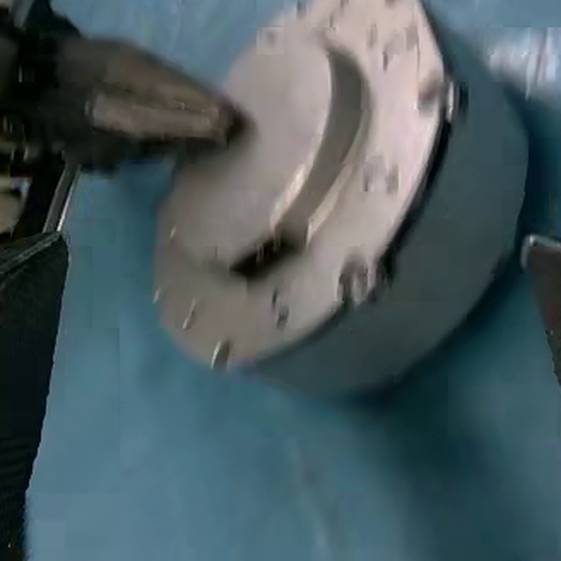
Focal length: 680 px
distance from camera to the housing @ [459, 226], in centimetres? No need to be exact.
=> 12 centimetres
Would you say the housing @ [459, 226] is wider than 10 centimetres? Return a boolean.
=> False
